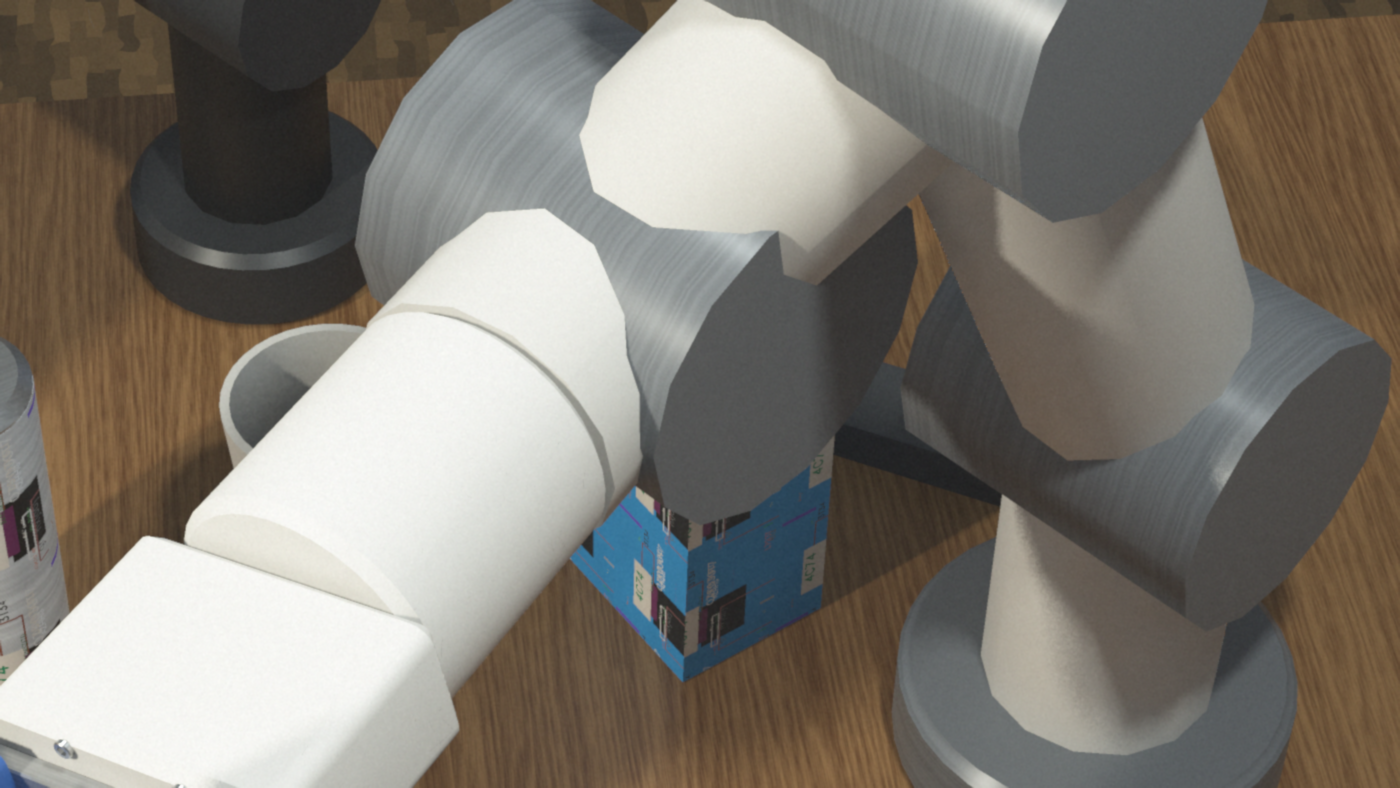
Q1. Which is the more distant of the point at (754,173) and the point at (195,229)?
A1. The point at (195,229) is the farther one.

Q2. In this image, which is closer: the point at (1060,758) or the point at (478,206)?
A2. The point at (478,206), I think.

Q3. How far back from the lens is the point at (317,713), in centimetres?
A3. Roughly 75.5 cm from the viewpoint.

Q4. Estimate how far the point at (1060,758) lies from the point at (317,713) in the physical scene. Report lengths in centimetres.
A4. Just about 38.4 cm.

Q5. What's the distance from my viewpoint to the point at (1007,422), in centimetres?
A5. Looks like 99.7 cm.

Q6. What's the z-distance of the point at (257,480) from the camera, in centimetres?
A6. About 79.0 cm.

